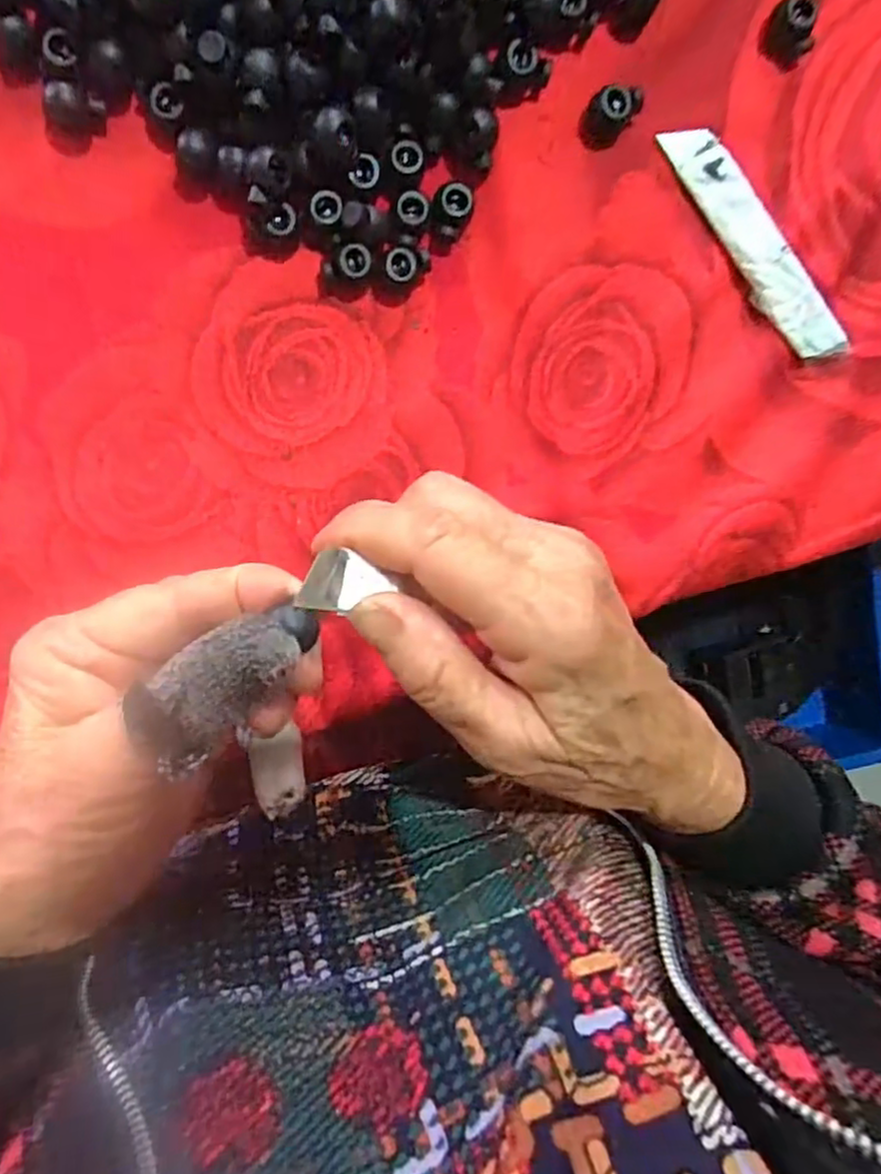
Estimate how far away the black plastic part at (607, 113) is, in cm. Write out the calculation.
Edges: (632, 86), (586, 147)
Actual size: about 2.7 cm
Apparent size = sqrt((632 - 586)^2 + (147 - 86)^2) = 76 px
Focal length: about 680 px
Distance = focal length * actual size / apparent size = 680 * 2.7 / 76 = 24.2 cm
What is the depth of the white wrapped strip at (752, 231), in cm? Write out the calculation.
Edges: (678, 130), (826, 359)
Actual size: about 10.3 cm
Apparent size = sqrt((826 - 678)^2 + (359 - 130)^2) = 273 px
Distance = focal length * actual size / apparent size = 680 * 10.3 / 273 = 25.7 cm
